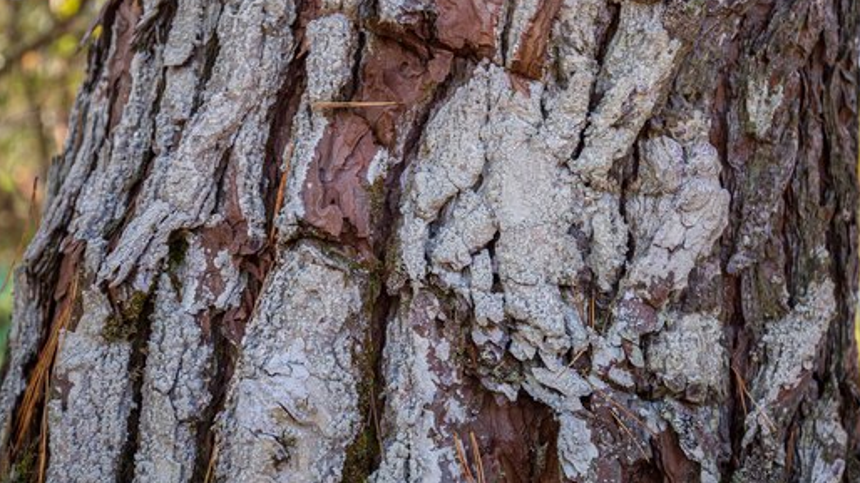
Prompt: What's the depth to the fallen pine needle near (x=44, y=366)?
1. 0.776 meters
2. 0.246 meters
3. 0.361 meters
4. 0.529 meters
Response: 1

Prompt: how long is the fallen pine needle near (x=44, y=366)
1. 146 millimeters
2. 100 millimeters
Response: 2

